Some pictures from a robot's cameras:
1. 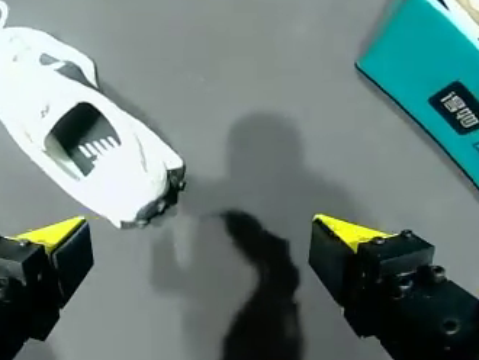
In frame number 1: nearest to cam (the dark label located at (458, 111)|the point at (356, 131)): the dark label located at (458, 111)
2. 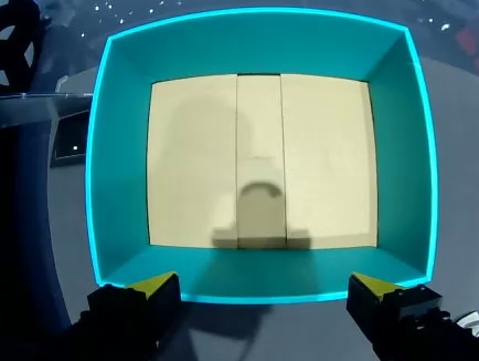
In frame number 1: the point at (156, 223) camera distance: 29.2 cm
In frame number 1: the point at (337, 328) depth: 28.6 cm
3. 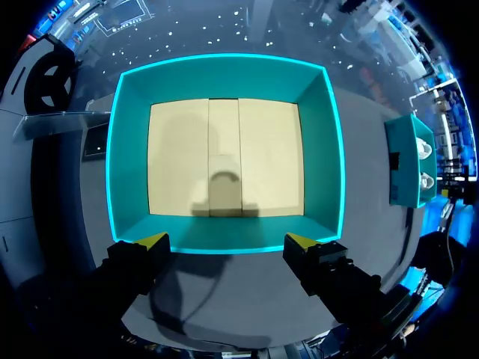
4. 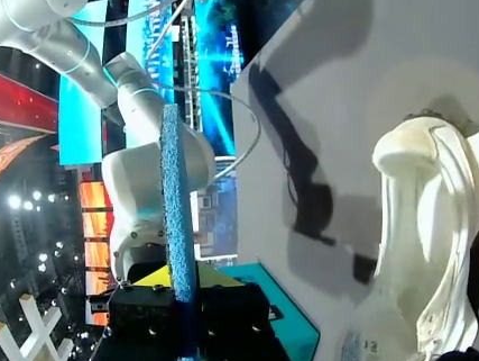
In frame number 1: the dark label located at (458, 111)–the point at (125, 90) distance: 34.0 cm
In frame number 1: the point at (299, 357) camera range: 28.3 cm
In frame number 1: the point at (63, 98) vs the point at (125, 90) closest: the point at (63, 98)
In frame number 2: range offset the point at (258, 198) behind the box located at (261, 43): 6.9 cm
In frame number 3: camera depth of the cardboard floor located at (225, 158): 32.9 cm
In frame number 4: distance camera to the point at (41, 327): 326.0 cm
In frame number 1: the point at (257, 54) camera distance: 30.5 cm
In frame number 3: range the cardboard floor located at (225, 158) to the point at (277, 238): 19.1 cm
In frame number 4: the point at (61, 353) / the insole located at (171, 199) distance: 728.3 cm
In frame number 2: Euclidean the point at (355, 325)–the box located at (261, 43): 45.9 cm
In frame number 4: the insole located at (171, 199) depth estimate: 8.4 cm
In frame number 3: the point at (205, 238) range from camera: 22.7 cm
